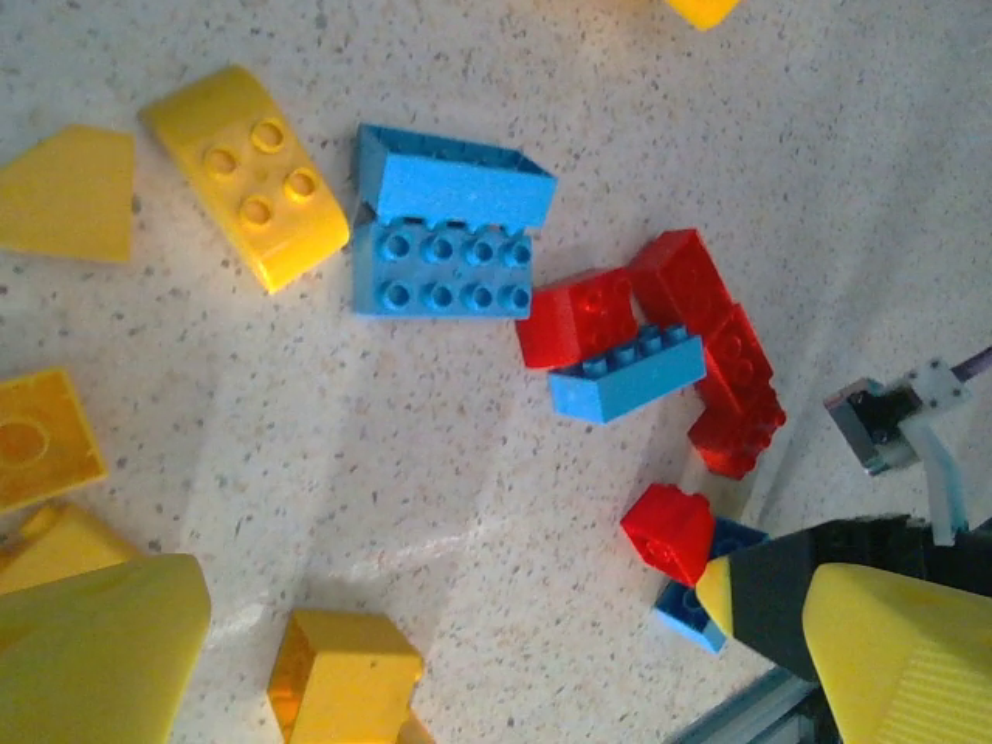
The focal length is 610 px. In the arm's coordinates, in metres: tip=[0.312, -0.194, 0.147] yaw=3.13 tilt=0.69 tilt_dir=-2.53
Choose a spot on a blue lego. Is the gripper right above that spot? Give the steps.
Blue lego: pixel (608, 386)
Where the gripper would land: (287, 439)
Gap right in the image ≈ 0.116 m
Gap up in the image ≈ 0.014 m
Image right, in the arm's axes = (cos(yaw), sin(yaw)) = (cos(3.13), sin(3.13)) = (-1.000, 0.012)
Image up, in the arm's axes = (-sin(yaw), cos(yaw)) = (-0.012, -1.000)
Move = gap right × image right + gap up × image up = 0.116 × (-1.000, 0.012) + 0.014 × (-0.012, -1.000) = (-0.116, -0.013) m
Target = tip + move = (0.312, -0.194) + (-0.116, -0.013) = (0.196, -0.207) m
Distance to move = √((-0.116)² + (-0.013)²) = 0.117 m
Lined up (within 0.02 m)? 0.117 ≥ 0.02, so no
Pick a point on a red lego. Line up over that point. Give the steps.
Red lego: pixel (670, 526)
Where the gripper would land: (287, 439)
Gap right in the image ≈ 0.162 m
Gap up in the image ≈ -0.053 m
Image right, in the arm's axes = (cos(yaw), sin(yaw)) = (cos(3.13), sin(3.13)) = (-1.000, 0.012)
Image up, in the arm's axes = (-sin(yaw), cos(yaw)) = (-0.012, -1.000)
Move = gap right × image right + gap up × image up = 0.162 × (-1.000, 0.012) + (-0.053) × (-0.012, -1.000) = (-0.161, 0.055) m
Target = tip + move = (0.312, -0.194) + (-0.161, 0.055) = (0.151, -0.139) m
Distance to move = √((-0.161)² + 0.055²) = 0.170 m
Lined up already (within 0.02 m)? 0.170 ≥ 0.02, so no
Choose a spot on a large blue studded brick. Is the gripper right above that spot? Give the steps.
Large blue studded brick: pixel (414, 270)
Where the gripper would land: (287, 439)
Gap right in the image ≈ 0.039 m
Gap up in the image ≈ 0.058 m
Image right, in the arm's axes = (cos(yaw), sin(yaw)) = (cos(3.13), sin(3.13)) = (-1.000, 0.012)
Image up, in the arm's axes = (-sin(yaw), cos(yaw)) = (-0.012, -1.000)
Move = gap right × image right + gap up × image up = 0.039 × (-1.000, 0.012) + 0.058 × (-0.012, -1.000) = (-0.040, -0.058) m
Target = tip + move = (0.312, -0.194) + (-0.040, -0.058) = (0.272, -0.252) m
Distance to move = √((-0.040)² + (-0.058)²) = 0.070 m
Lined up (within 0.02 m)? 0.070 ≥ 0.02, so no
